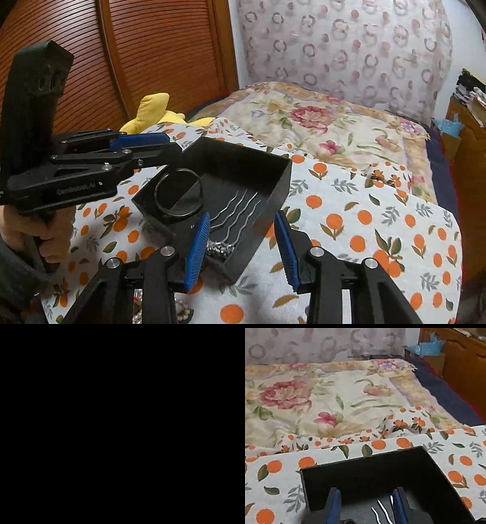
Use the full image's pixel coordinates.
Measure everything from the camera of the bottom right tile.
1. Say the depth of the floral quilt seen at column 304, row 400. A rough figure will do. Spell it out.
Ninety-four centimetres
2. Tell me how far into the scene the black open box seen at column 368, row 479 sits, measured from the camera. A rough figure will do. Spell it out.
Twenty-two centimetres
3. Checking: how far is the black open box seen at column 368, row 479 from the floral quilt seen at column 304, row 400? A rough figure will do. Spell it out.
Seventy-nine centimetres
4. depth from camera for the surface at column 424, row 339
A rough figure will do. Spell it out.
Two hundred six centimetres
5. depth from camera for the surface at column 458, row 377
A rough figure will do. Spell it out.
One hundred seventy centimetres
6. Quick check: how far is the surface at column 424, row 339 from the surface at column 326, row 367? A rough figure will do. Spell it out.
One hundred twenty-nine centimetres
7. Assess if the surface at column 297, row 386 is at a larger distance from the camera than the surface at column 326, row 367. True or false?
False
